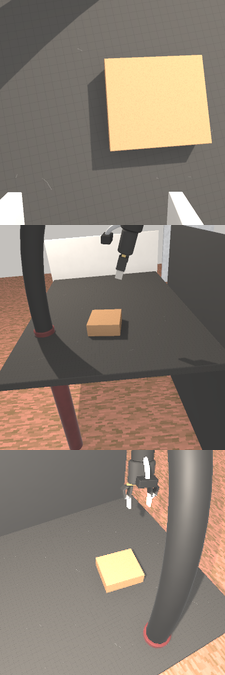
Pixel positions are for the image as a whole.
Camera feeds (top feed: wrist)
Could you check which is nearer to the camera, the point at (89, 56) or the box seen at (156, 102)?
the box seen at (156, 102)

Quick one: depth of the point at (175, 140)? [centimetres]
30.0 centimetres

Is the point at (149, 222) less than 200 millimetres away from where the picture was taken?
no

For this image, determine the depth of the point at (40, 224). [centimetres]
33.1 centimetres

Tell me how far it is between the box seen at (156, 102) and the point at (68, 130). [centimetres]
14.8 centimetres

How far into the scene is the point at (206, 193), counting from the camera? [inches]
13.6 inches

